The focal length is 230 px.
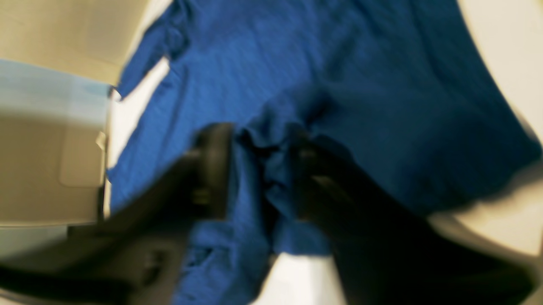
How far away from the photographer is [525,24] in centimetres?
8.6

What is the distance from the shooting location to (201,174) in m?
0.083

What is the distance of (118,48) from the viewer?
21.48 inches

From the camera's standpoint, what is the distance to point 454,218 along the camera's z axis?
9.3 cm

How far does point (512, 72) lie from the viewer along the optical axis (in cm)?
8.7

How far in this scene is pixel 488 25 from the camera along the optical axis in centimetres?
9.6

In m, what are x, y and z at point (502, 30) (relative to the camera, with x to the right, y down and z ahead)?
(0.093, -0.049, 0.092)

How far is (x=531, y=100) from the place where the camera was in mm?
82

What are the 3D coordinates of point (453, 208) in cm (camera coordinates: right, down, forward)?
(7.4, 2.3, 9.3)

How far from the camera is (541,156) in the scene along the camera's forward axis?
7.6 cm

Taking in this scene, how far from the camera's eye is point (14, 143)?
529mm

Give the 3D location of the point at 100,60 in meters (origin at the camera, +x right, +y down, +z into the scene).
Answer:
(-0.412, -0.223, 0.558)
